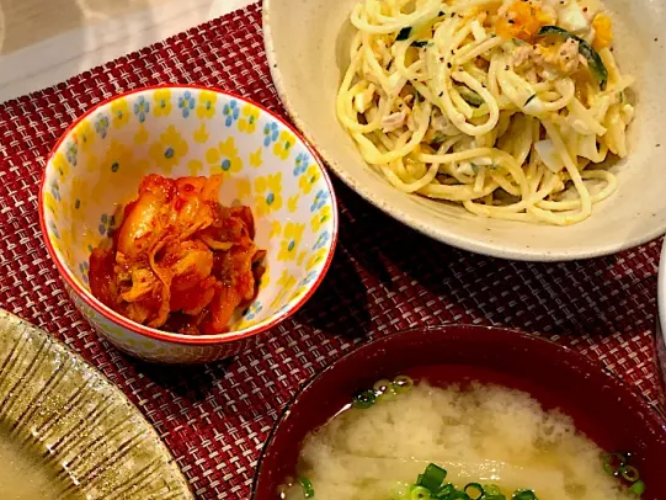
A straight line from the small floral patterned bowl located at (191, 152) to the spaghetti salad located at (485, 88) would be 8.9 cm long.
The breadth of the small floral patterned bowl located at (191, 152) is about 8.0 cm.
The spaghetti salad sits 47.4 cm from the camera.
